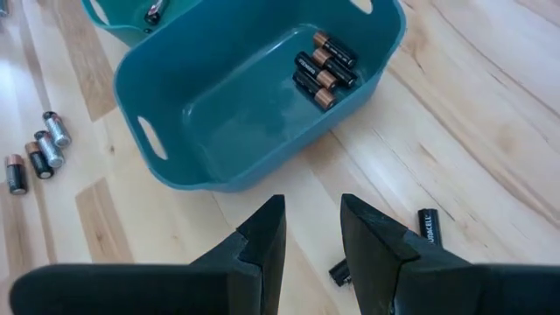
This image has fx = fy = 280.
> Answer up or down. In the frame, which way is the silvery battery at [51, 151] from the dark battery at [324, 40]?
Down
> Should the gripper move right or left so that it ends up farther from the dark battery at [324, 40]?
Left
> in this photo, which way does the dark battery at [324, 40] have to slide to end up at the silvery battery at [51, 151]: right or left?
Left
> Would moving the gripper ahead by 41cm leave its fingertips short of the silvery battery at [51, 151]?
No
